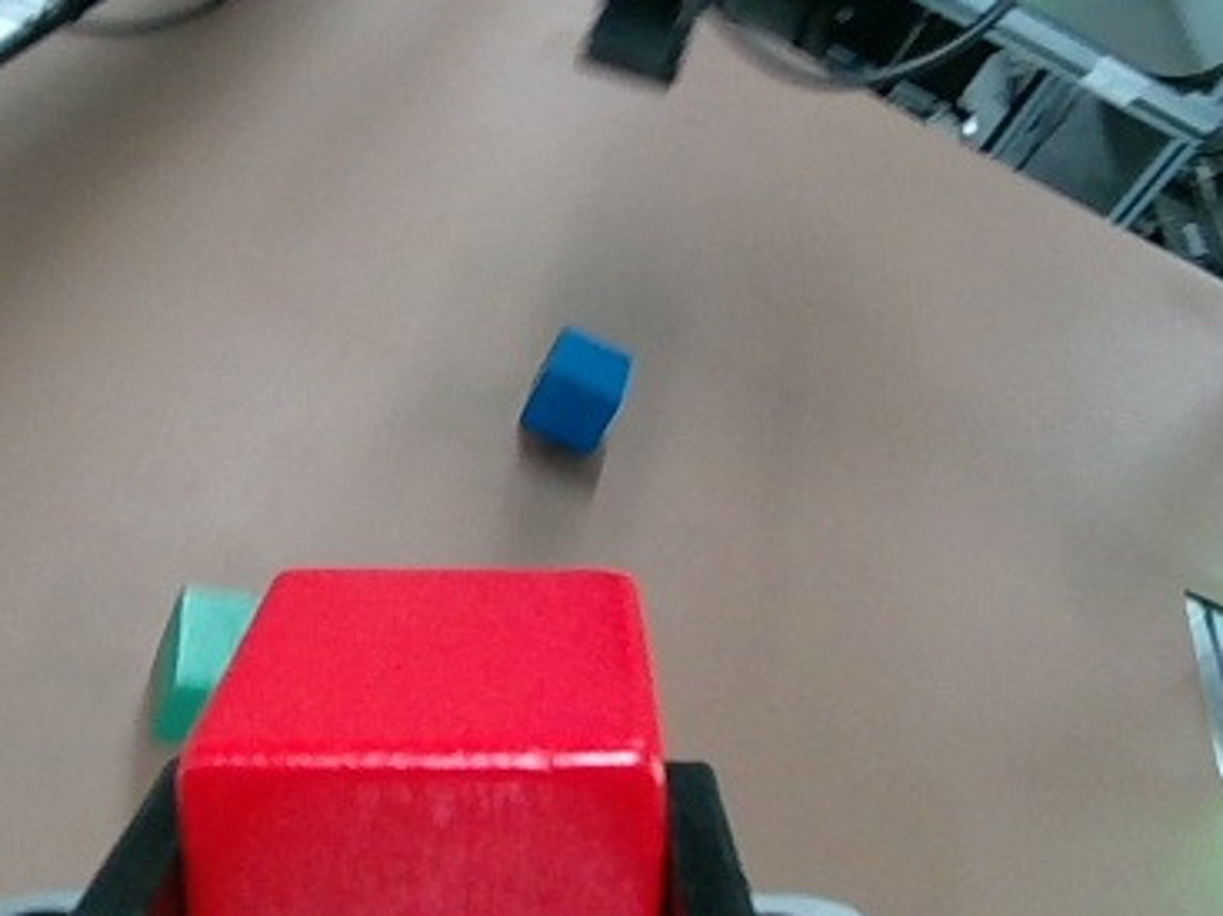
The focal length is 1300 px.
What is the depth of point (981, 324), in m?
1.18
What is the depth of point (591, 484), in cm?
81.2
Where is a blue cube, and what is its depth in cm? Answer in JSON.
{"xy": [578, 391], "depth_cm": 80.4}
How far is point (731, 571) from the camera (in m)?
0.81
